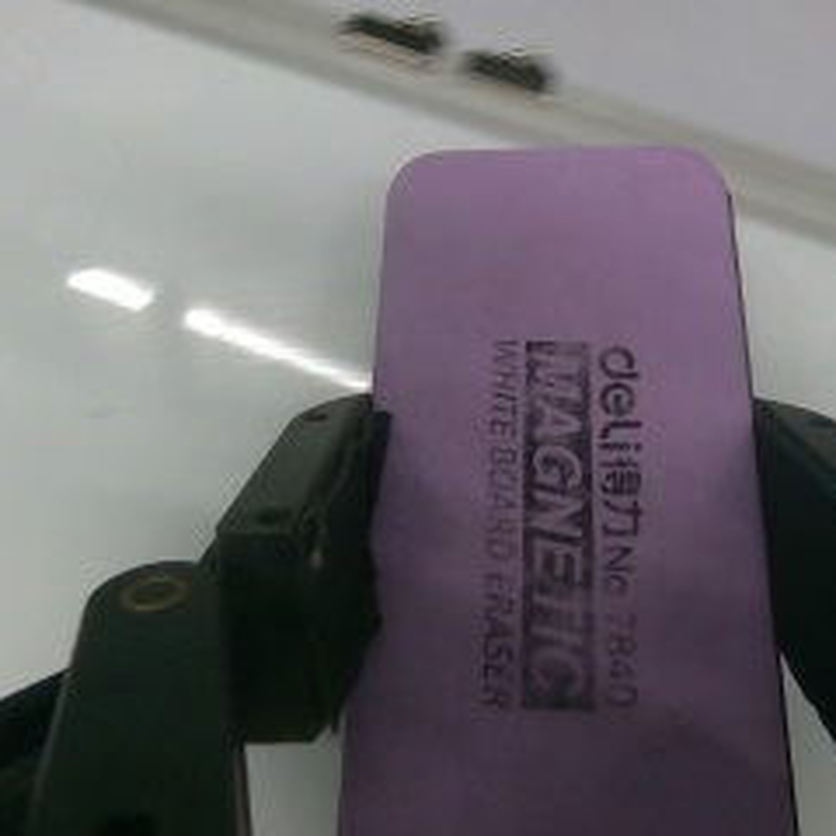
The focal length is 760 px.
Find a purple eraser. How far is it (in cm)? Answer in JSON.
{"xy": [569, 698], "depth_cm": 7.7}
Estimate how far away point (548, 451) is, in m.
0.085
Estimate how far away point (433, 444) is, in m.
0.086
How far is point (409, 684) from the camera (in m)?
0.079
